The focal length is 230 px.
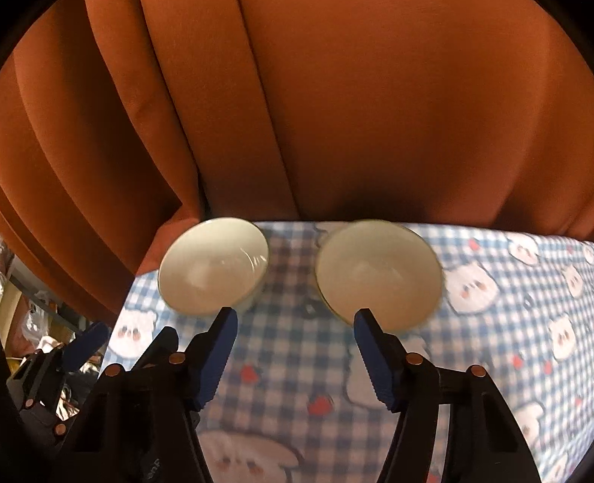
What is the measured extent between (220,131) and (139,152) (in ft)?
0.655

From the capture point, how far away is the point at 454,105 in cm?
17.5

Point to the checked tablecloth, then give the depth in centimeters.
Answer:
(297, 372), 21.1 centimeters

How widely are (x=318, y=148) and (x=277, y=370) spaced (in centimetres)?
24.7

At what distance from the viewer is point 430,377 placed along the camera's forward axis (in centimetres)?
5.9

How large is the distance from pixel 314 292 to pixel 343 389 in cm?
12.0

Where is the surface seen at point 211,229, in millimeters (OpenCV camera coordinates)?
(-102, -16, 264)

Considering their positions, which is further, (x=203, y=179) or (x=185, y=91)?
(x=203, y=179)

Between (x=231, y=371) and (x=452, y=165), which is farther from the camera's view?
(x=452, y=165)

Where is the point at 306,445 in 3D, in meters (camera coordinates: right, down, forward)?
(0.009, 0.194, 0.158)

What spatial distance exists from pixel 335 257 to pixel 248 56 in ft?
0.706

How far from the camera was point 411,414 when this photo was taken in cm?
4.5

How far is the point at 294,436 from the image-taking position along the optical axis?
0.166 meters

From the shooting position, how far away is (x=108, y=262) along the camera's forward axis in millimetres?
370

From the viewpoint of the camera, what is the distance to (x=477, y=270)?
263 millimetres

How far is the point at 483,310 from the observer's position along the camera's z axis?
223 millimetres

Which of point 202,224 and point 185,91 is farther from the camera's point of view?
point 202,224

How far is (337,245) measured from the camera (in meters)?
0.235
